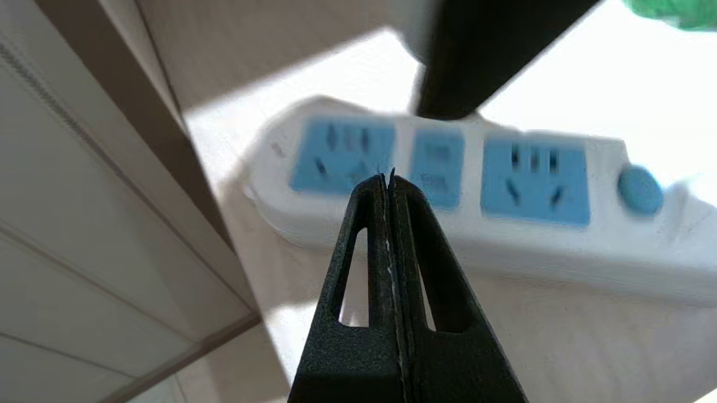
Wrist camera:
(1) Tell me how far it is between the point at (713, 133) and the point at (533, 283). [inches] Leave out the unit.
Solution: 4.1
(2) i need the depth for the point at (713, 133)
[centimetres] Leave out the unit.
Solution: 19.0
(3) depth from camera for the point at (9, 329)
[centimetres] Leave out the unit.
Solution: 49.9
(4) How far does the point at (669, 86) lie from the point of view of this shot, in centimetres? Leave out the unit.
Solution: 20.7
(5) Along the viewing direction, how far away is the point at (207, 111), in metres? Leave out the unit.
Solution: 0.228
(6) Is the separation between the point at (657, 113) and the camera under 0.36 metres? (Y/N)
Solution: Y
